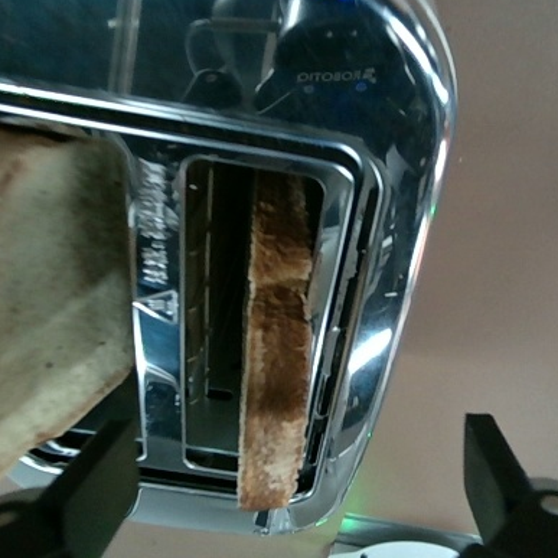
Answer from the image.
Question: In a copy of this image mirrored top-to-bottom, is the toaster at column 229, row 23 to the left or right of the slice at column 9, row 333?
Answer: right

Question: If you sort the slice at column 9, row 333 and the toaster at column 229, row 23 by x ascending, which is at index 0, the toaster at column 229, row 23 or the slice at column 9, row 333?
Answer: the slice

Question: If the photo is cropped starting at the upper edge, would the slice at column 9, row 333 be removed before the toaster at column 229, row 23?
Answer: no

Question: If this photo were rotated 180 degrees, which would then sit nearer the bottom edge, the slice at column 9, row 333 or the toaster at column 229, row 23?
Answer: the toaster

